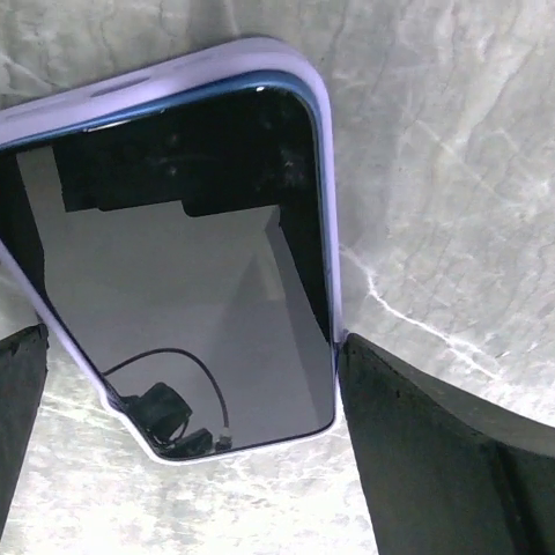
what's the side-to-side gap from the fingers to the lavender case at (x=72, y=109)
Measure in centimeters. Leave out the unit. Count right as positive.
-2.1
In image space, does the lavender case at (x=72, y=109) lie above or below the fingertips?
above
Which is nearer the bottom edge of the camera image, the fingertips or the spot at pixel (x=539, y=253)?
the fingertips
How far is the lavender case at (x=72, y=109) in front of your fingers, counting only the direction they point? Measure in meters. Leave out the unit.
0.006
